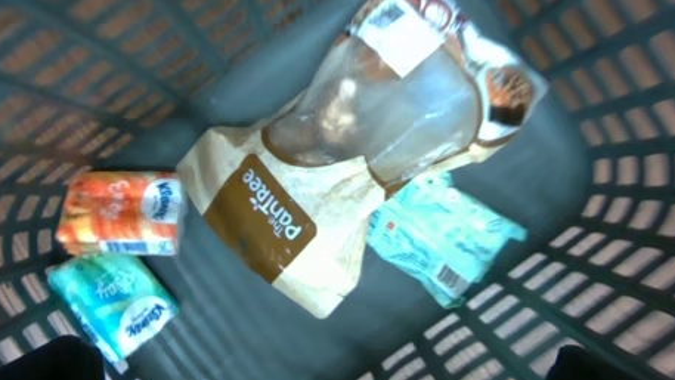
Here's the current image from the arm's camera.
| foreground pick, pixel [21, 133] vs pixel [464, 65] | pixel [21, 133] |
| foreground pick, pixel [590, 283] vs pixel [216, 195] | pixel [590, 283] |
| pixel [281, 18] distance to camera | 31.2 cm |
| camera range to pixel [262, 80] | 34.7 cm |
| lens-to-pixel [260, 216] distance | 30.8 cm |
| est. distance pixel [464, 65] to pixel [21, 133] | 25.4 cm |
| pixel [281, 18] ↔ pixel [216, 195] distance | 12.6 cm |
